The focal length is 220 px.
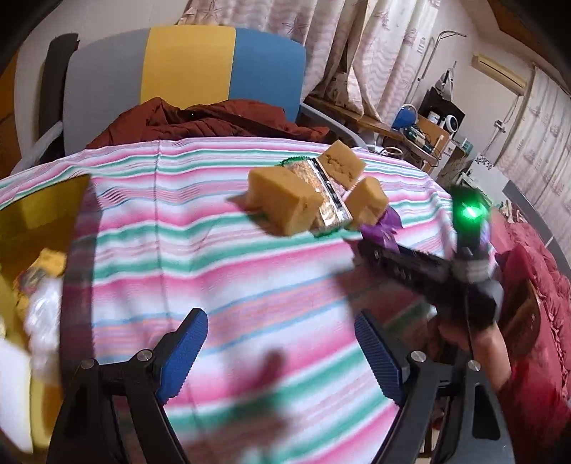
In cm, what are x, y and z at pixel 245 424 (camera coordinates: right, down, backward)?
(-2.3, 11.6, -11.0)

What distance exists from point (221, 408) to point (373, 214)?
267mm

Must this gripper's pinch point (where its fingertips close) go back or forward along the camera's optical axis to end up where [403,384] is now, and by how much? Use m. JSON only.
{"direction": "back", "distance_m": 0.071}

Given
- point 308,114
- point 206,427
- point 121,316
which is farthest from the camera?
point 308,114

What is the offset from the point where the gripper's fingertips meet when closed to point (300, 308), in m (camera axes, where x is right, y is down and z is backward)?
(0.017, 0.015, -0.050)

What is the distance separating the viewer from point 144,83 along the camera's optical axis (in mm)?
532

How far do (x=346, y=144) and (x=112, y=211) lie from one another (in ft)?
2.61

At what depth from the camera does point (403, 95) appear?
1247 mm

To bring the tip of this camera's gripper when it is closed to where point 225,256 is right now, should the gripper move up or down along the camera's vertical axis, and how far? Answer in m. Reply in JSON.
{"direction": "up", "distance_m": 0.028}

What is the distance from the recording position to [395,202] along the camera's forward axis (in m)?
0.39

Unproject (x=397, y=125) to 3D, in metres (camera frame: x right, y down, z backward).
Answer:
(1.028, -1.093, -1.518)

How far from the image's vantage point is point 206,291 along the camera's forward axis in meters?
0.17

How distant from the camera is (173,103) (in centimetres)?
65.0

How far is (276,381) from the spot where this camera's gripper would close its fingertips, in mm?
59

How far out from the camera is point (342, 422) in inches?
4.74

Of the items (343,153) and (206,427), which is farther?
(343,153)

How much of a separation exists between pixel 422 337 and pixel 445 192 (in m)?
0.68

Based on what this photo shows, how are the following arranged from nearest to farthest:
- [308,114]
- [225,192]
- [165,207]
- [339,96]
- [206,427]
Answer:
[206,427] < [165,207] < [225,192] < [308,114] < [339,96]

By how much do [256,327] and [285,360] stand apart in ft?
0.11

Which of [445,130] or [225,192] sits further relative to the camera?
[445,130]

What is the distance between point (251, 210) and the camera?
25.3cm

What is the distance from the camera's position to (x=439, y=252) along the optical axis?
0.31 metres

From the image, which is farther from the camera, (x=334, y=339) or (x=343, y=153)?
(x=343, y=153)

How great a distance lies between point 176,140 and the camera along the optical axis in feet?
1.33

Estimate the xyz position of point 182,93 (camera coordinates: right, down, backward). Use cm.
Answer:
(-38.5, -61.4, -64.0)

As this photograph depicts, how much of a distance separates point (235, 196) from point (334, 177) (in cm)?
14.3

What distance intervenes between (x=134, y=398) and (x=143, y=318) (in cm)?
10.8
